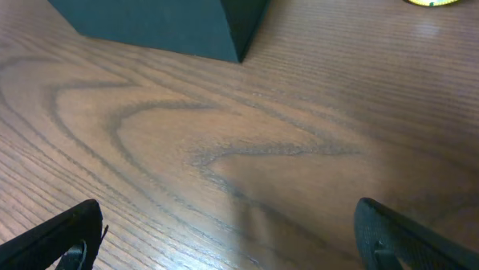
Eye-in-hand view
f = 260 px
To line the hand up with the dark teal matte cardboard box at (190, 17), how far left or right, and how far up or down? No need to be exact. 3 cm to the left; 6 cm up
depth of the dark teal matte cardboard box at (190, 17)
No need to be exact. about 20 cm
